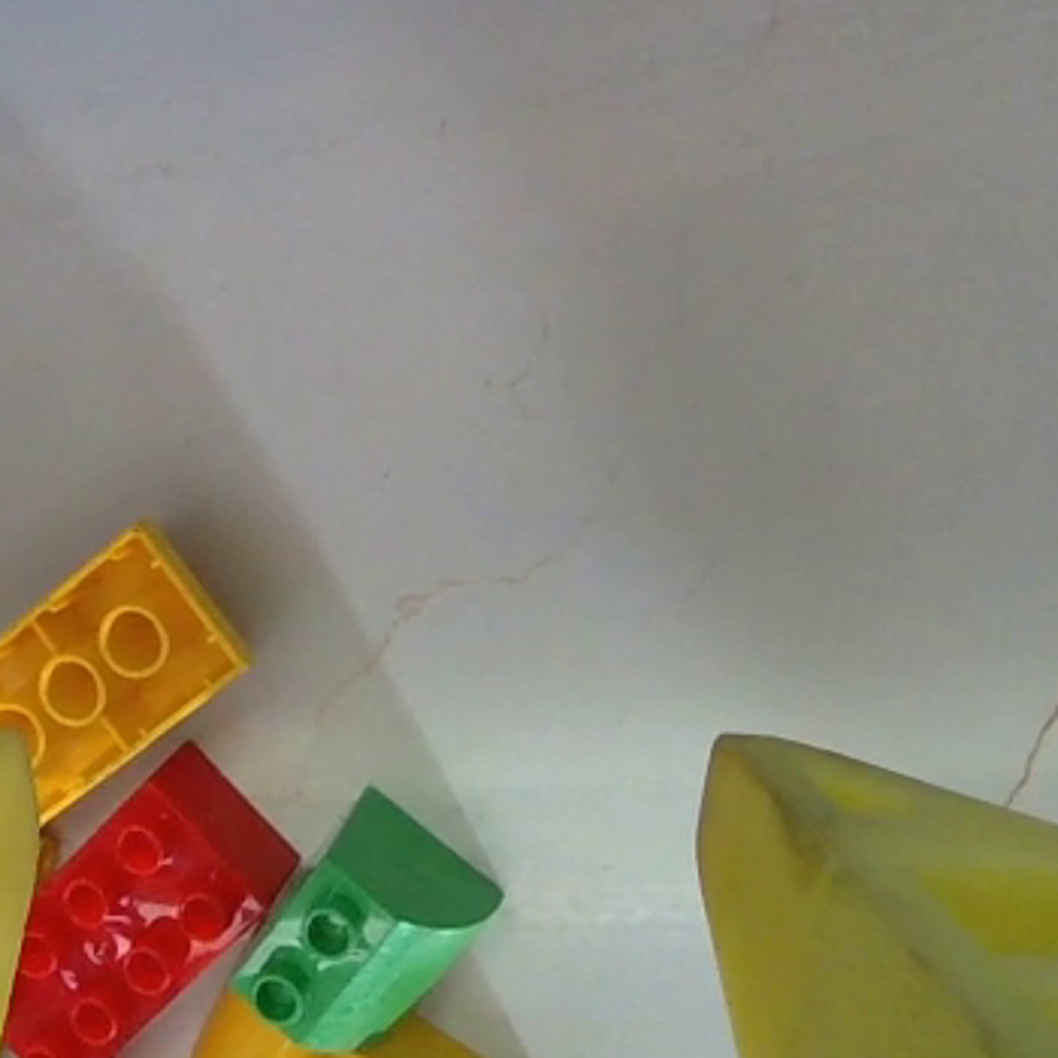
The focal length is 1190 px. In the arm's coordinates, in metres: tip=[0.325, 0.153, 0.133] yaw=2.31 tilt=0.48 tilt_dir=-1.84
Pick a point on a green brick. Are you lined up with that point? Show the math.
Green brick: pixel (367, 917)
Spot straight below the gripper: (546, 515)
Offset right in the image: about -0.025 m
Offset up in the image: about -0.063 m
Image right, in the arm's axes = (cos(yaw), sin(yaw)) = (cos(2.31), sin(2.31)) = (-0.674, 0.739)
Image up, in the arm's axes = (-sin(yaw), cos(yaw)) = (-0.739, -0.674)
Move = offset right * image right + offset up * image up = -0.025 * (-0.674, 0.739) + (-0.063) * (-0.739, -0.674) = (0.063, 0.024) m
New position = tip + move = (0.325, 0.153) + (0.063, 0.024) = (0.388, 0.177) m
Distance to move = sqrt(0.063^2 + 0.024^2) = 0.067 m
Lined up (within 0.02 m)? 0.067 >= 0.02, so no
